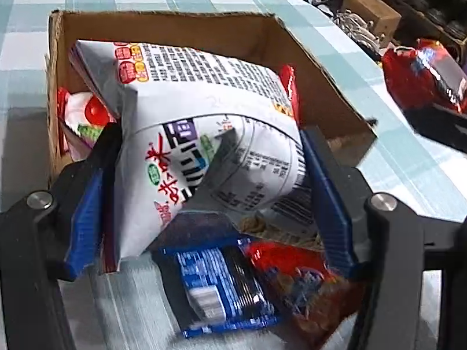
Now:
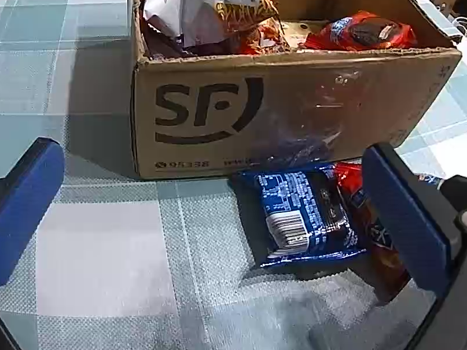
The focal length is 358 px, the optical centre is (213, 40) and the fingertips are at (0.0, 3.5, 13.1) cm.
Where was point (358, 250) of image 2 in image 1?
[275, 318]
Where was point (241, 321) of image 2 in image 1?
out of view
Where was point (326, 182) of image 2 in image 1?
[241, 258]
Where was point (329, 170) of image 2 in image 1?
[244, 246]
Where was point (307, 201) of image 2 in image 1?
[223, 277]
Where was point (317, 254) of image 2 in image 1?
[236, 323]
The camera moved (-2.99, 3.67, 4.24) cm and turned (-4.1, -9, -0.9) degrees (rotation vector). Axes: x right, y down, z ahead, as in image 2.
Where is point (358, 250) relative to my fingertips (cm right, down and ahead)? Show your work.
Same point in image 1: (275, 318)
Lens distortion: too large to triangulate
Depth by eye: about 24.8 cm
Right of the camera: about 12.4 cm
Down from the camera: about 17.9 cm
From the fingertips = (right, down, depth) - fingertips = (12.4, 17.9, 24.8) - (0.0, 3.5, 13.1) = (12.4, 14.4, 11.7) cm
Would the fingertips close on that exact spot? no
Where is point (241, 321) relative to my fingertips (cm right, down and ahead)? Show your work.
Same point in image 1: out of view, so can't triangulate
Depth by eye: about 21.4 cm
Right of the camera: about 2.2 cm
Down from the camera: about 22.0 cm
From the fingertips = (right, down, depth) - fingertips = (2.2, 22.0, 21.4) - (0.0, 3.5, 13.1) = (2.2, 18.5, 8.3) cm
Would the fingertips close on that exact spot? no
